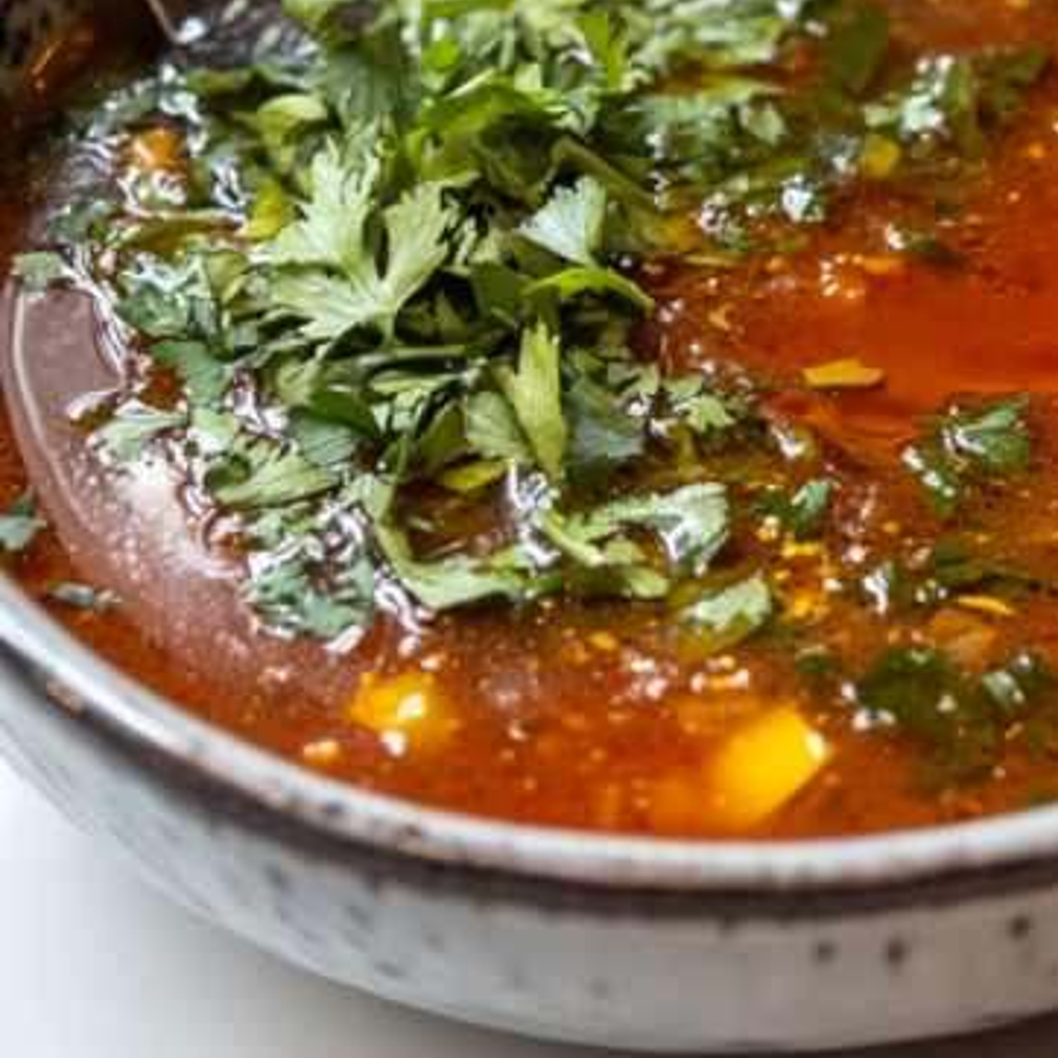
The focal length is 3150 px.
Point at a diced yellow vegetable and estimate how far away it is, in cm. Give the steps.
Position in the image: (764, 767)
Edges: (711, 816), (808, 723)
Size in pixels = √((808 - 711)² + (816 - 723)²) = 134 px
Real size ≈ 1.2 cm
Depth = focal length × real size / size in pixels = 3150 × 1.2 / 134 = 28.2 cm
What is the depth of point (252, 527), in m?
0.31
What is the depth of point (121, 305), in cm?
33.6
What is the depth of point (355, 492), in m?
0.31
